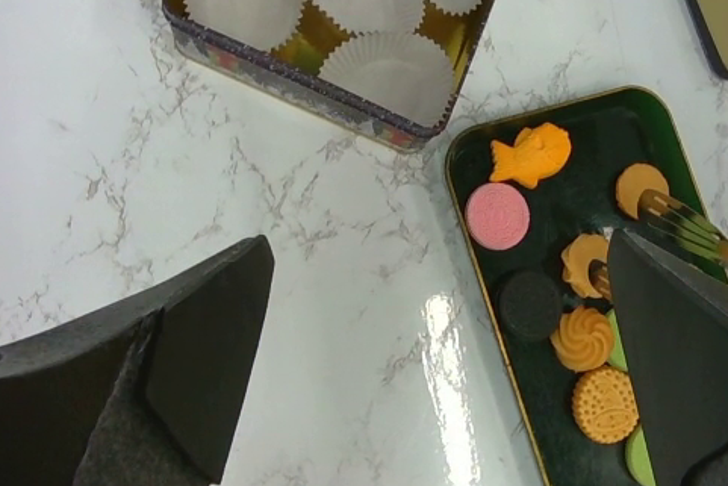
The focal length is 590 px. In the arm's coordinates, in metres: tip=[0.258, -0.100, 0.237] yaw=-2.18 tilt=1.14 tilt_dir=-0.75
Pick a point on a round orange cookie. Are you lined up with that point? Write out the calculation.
Round orange cookie: at (604, 400)
Where the gripper would land if lowered straight down: (334, 292)
Gap right in the image: about 0.175 m
Gap up in the image: about -0.069 m
Image right, in the arm's axes = (cos(yaw), sin(yaw)) = (cos(-2.18), sin(-2.18)) = (-0.572, -0.820)
Image up, in the arm's axes = (-sin(yaw), cos(yaw)) = (0.820, -0.572)
Move = gap right * image right + gap up * image up = 0.175 * (-0.572, -0.820) + (-0.069) * (0.820, -0.572) = (-0.157, -0.104) m
Goal = tip + move = (0.258, -0.100) + (-0.157, -0.104) = (0.101, -0.204) m
Distance to move = sqrt((-0.157)^2 + (-0.104)^2) = 0.188 m
Lined up (within 0.02 m)? 0.188 >= 0.02, so no
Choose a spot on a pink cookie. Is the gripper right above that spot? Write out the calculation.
Pink cookie: at (497, 211)
Where the gripper would land if lowered straight down: (334, 292)
Gap right in the image: about 0.103 m
Gap up in the image: about 0.052 m
Image right, in the arm's axes = (cos(yaw), sin(yaw)) = (cos(-2.18), sin(-2.18)) = (-0.572, -0.820)
Image up, in the arm's axes = (-sin(yaw), cos(yaw)) = (0.820, -0.572)
Move = gap right * image right + gap up * image up = 0.103 * (-0.572, -0.820) + 0.052 * (0.820, -0.572) = (-0.016, -0.114) m
Goal = tip + move = (0.258, -0.100) + (-0.016, -0.114) = (0.242, -0.214) m
Distance to move = sqrt((-0.016)^2 + (-0.114)^2) = 0.115 m
Lined up (within 0.02 m)? 0.115 >= 0.02, so no
